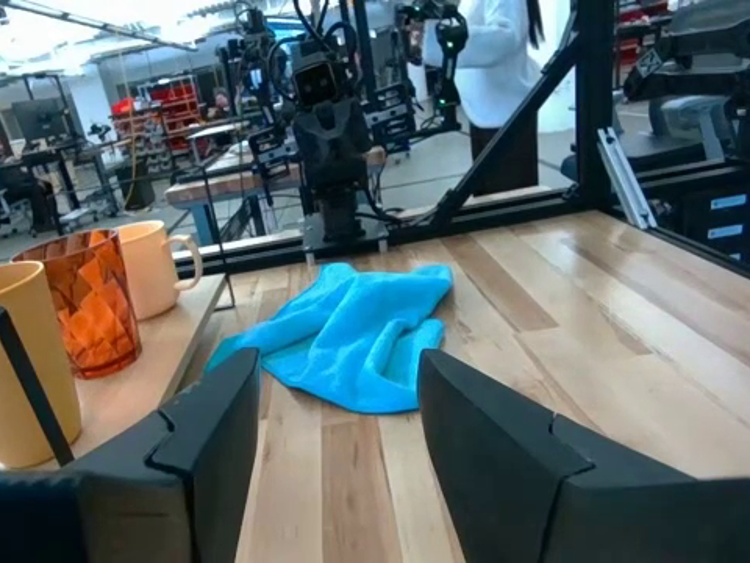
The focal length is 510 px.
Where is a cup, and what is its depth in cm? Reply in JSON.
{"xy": [153, 286], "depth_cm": 53.9}
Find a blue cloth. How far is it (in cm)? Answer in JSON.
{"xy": [341, 343], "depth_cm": 47.7}
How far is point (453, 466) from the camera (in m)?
0.086
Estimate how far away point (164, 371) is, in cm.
43.2
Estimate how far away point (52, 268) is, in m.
0.397
